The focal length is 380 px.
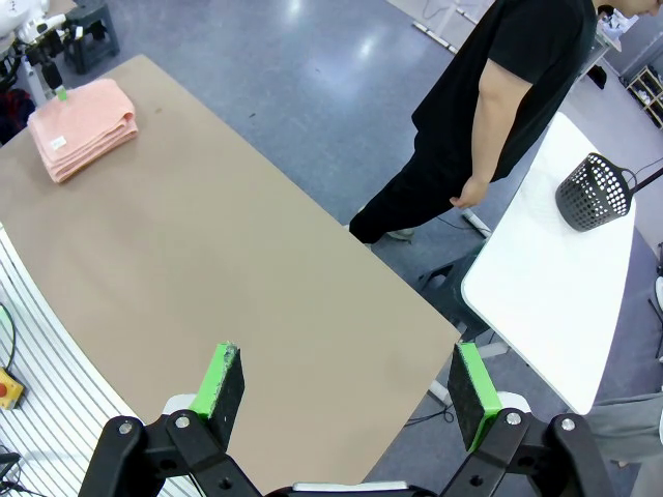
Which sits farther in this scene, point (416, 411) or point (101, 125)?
point (416, 411)

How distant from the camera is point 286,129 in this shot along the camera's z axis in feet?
6.557

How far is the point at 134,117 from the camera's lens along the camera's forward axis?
2.522ft

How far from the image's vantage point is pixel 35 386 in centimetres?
64.8

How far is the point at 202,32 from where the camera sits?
2165 mm

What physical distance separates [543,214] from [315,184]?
1155 millimetres

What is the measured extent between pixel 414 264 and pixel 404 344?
1181 millimetres

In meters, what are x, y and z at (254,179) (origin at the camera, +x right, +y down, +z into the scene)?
(-0.182, -0.174, 0.846)

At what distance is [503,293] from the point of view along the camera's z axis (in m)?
0.926

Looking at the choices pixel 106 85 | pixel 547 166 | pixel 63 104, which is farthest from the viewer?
pixel 547 166

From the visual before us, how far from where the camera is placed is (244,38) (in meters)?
2.230

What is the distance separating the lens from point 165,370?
642 mm

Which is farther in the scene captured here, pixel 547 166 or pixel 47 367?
pixel 547 166

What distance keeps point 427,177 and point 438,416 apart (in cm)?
120.8

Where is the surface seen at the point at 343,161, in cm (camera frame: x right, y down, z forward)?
(5.9, -51.6, 202.3)

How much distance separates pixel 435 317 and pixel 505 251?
1.073 feet

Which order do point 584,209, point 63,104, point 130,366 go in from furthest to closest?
point 584,209, point 63,104, point 130,366

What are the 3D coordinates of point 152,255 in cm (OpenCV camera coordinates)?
(-37.3, 0.1, 71.7)

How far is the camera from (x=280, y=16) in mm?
2427

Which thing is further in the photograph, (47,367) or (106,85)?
(106,85)

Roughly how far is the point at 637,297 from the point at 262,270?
315.0 centimetres

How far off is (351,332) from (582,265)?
34.33 inches

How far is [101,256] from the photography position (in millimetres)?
683
